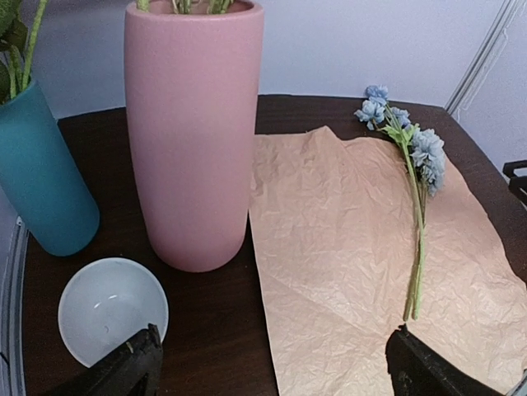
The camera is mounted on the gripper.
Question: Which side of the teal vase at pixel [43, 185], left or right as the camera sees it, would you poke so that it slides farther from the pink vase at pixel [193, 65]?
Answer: right

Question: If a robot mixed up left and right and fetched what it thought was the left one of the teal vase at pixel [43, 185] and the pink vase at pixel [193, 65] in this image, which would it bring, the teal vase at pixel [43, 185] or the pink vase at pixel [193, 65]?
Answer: the pink vase

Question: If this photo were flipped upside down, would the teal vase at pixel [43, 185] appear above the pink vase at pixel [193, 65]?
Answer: yes

